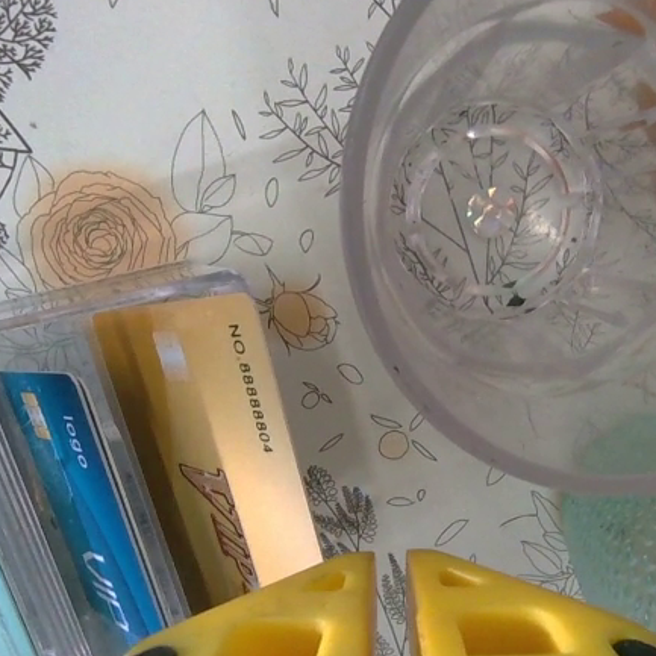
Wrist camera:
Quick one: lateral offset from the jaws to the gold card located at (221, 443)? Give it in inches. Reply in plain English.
1.3 inches left, more or less.
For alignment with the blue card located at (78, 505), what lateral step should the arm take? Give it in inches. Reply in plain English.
Approximately 2.7 inches left.
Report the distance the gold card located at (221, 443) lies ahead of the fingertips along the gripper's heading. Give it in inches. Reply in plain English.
1.1 inches in the pointing direction.
